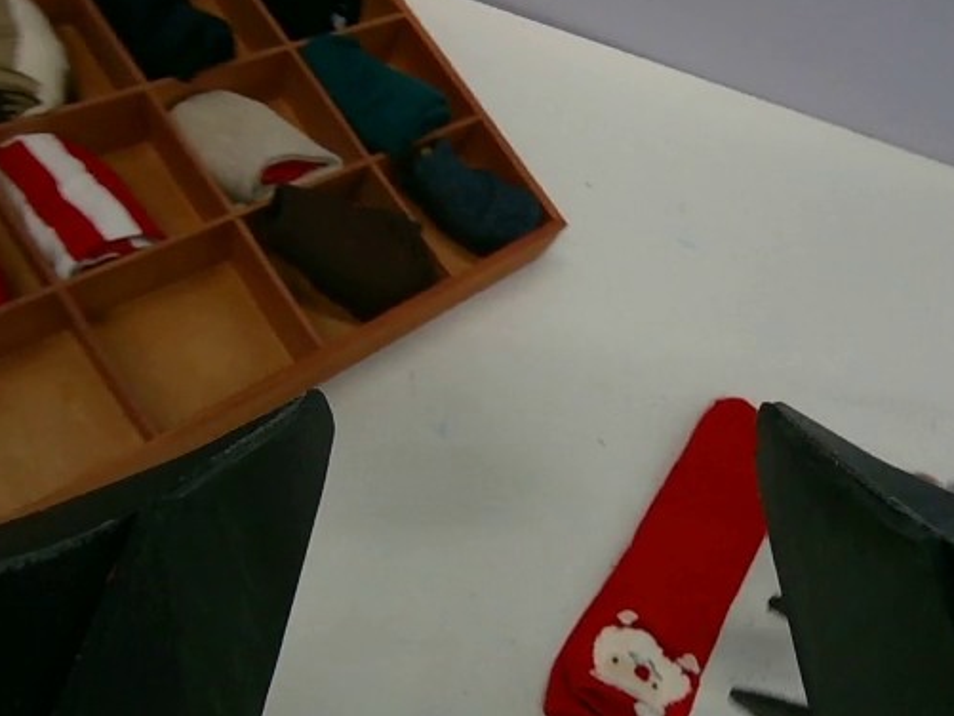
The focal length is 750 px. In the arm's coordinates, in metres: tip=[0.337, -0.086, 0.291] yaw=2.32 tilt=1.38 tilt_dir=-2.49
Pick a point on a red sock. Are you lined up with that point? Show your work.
Red sock: at (635, 656)
Where the gripper would land if lowered straight down: (315, 587)
Gap right in the picture ≈ 0.181 m
Gap up in the picture ≈ -0.025 m
Picture right, in the arm's axes = (cos(yaw), sin(yaw)) = (cos(2.32), sin(2.32)) = (-0.681, 0.732)
Picture up, in the arm's axes = (-sin(yaw), cos(yaw)) = (-0.732, -0.681)
Move = gap right · picture right + gap up · picture up = 0.181 · (-0.681, 0.732) + (-0.025) · (-0.732, -0.681) = (-0.105, 0.150) m
Target = tip + move = (0.337, -0.086) + (-0.105, 0.150) = (0.232, 0.064) m
Distance to move = √((-0.105)² + 0.150²) = 0.183 m
Lined up (within 0.02 m)? 0.183 ≥ 0.02, so no
